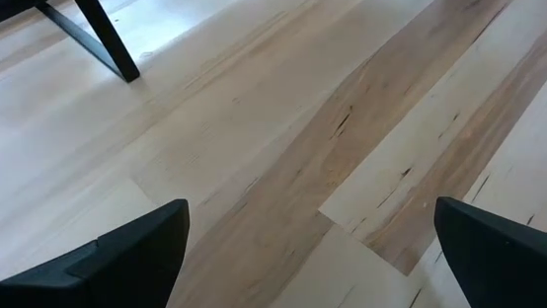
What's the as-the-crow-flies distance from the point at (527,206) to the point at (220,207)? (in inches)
Roughly 5.2in.
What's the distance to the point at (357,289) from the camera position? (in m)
Roughly 0.120m.
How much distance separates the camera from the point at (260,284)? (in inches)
Roughly 5.0in.
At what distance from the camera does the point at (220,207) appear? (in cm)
Roughly 15.1cm.
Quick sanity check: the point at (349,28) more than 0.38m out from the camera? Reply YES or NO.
NO.
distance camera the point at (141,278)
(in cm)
Roughly 7.8cm.
